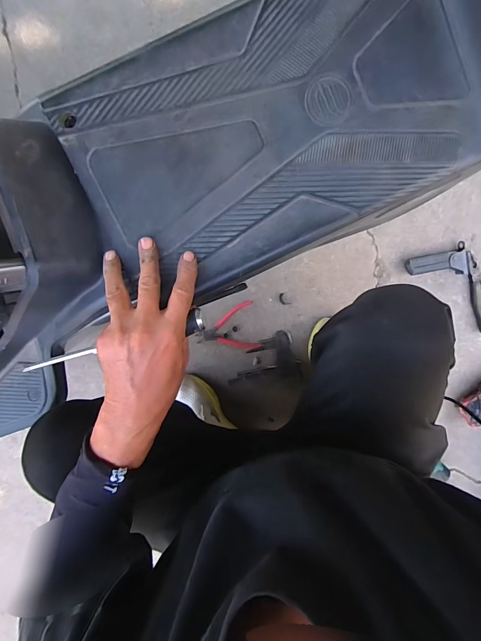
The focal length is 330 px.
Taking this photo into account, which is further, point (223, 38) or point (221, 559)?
point (223, 38)

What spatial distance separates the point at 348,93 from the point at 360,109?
20mm

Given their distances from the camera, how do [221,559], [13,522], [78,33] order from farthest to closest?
[13,522] → [78,33] → [221,559]

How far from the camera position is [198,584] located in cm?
25.0

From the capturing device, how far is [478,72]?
32.8 cm

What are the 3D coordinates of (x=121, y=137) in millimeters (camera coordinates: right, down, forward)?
(-119, -184, 333)

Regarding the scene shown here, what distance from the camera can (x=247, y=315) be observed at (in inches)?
29.21

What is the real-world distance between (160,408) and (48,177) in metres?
0.252

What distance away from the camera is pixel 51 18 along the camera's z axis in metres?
0.657

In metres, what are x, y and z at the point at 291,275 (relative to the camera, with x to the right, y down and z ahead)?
(0.112, -0.099, 0.731)

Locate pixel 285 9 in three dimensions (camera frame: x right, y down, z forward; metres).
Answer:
(0.044, -0.303, 0.322)

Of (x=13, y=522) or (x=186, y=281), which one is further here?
(x=13, y=522)

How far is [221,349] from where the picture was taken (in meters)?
0.752

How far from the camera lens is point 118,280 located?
32.1 cm

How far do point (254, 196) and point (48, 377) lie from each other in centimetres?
35.8

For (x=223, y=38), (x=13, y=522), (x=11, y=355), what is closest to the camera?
(x=223, y=38)

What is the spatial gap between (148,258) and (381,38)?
12.56 inches

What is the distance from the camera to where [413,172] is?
0.352 m

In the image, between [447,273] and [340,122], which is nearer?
[340,122]

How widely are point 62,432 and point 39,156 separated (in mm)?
316

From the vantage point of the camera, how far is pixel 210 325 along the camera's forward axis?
29.16 inches

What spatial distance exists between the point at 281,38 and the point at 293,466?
1.370ft

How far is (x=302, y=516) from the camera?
248 millimetres
